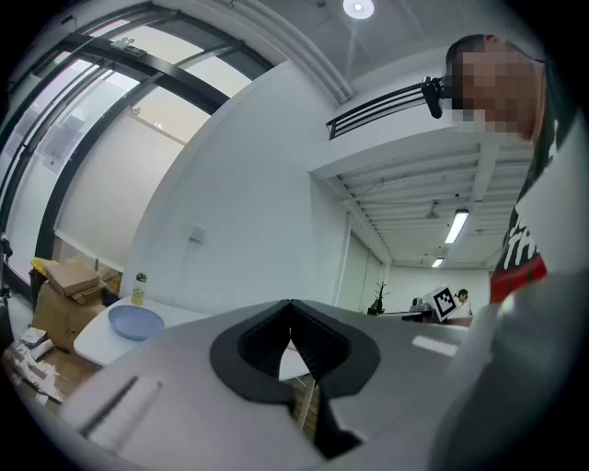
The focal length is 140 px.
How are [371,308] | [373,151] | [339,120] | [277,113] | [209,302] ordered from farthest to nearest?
[371,308], [339,120], [277,113], [373,151], [209,302]

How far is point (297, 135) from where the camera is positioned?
153.5cm

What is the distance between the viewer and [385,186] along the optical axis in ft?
5.772

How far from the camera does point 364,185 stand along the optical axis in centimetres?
192.3

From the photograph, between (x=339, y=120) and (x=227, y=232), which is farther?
(x=339, y=120)

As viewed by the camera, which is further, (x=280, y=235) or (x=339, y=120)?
(x=339, y=120)

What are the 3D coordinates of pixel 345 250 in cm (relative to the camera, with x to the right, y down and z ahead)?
(87.1, 29.3, 215.7)

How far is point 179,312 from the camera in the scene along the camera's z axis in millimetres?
627

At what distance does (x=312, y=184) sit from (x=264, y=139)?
0.774 meters

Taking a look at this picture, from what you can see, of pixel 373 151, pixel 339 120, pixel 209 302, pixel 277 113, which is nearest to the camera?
pixel 209 302

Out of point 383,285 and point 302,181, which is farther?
point 383,285

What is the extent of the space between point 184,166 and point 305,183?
4.001ft

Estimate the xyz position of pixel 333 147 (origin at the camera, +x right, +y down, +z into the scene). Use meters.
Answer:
(0.493, -1.008, 1.456)

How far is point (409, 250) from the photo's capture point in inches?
141.57

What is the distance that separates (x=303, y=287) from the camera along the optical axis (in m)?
1.486

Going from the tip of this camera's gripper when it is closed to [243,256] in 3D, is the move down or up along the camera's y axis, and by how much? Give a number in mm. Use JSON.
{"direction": "down", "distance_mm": 131}

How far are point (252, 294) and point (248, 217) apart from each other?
2.104 ft

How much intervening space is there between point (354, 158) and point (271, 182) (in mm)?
877

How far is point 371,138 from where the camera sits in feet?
3.587

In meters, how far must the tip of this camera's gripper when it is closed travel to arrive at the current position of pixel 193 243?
0.955

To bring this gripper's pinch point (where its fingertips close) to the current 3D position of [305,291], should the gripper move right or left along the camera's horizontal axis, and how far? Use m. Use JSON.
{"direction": "right", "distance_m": 0.142}

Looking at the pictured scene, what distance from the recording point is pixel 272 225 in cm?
124.7

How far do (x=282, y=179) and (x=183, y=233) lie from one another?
988 millimetres

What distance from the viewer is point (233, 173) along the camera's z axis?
1002 millimetres

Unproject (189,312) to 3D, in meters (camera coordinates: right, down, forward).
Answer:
(-0.648, 0.504, 0.687)

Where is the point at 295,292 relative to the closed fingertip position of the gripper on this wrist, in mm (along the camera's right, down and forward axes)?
(34, 582, 1302)

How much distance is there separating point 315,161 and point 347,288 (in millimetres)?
2434
